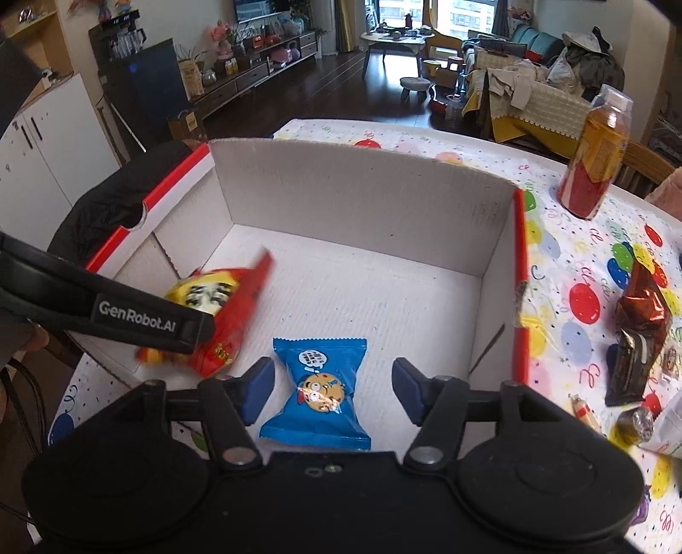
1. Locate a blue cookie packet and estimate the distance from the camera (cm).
320,384, 19 centimeters
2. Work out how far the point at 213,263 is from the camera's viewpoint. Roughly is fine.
I'd estimate 31 centimeters.
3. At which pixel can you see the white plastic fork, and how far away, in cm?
This photo doesn't show any white plastic fork.
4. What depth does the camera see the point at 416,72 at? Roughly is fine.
The point at 416,72 sits about 276 centimeters away.
